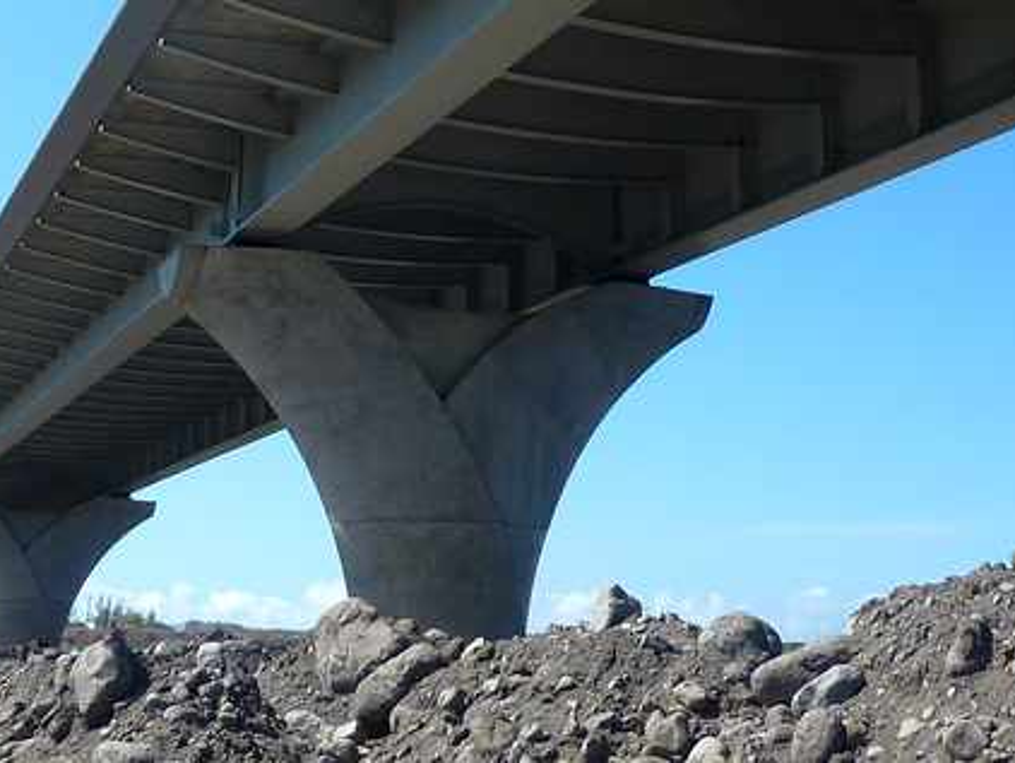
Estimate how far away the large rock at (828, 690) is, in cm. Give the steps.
Opposite edges: (791, 707), (863, 671)
Physical span: about 41.9 cm
Span in pixels = sqrt((863 - 791)^2 + (707 - 671)^2) = 80 px
Focal length: about 1690 px
Distance = focal length * physical span / span in pixels = 1690 * 41.9 / 80 = 885.1 cm
